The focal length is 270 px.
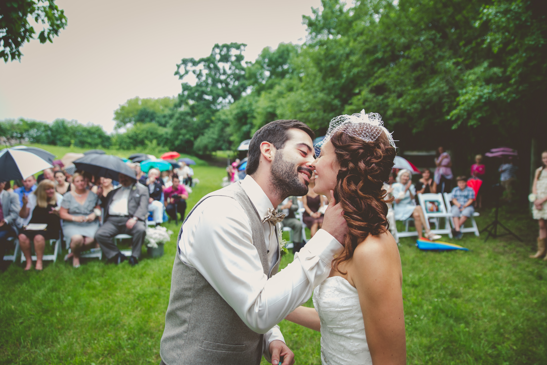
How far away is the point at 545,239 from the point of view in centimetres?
624

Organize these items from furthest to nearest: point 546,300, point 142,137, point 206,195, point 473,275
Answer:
point 142,137 → point 473,275 → point 546,300 → point 206,195

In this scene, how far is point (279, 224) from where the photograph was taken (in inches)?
74.8

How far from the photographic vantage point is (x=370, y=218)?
5.45ft

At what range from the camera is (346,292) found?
175cm

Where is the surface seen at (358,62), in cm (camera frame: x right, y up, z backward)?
(400, 568, -1298)

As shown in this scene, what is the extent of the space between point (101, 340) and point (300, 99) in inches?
578

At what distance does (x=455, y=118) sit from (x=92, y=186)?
11910 mm

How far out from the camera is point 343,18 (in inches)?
644

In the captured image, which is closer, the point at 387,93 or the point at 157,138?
the point at 387,93

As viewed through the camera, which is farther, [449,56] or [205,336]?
[449,56]

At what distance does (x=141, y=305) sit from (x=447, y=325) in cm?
448

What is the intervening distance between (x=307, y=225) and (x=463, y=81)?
750cm

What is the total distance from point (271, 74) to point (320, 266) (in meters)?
37.5

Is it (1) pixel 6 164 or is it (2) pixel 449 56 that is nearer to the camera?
(1) pixel 6 164

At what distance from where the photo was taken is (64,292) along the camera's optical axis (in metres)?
4.59

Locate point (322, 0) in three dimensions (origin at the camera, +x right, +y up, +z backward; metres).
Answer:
(3.33, 12.40, -18.75)

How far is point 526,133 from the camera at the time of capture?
35.6 feet

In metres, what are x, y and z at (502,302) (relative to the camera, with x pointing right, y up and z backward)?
(3.67, -1.92, -4.41)

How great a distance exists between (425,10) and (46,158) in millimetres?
13524

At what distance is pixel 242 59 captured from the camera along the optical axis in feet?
154

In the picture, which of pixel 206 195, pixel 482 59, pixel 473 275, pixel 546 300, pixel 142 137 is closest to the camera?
pixel 206 195

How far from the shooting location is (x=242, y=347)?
1.45 meters
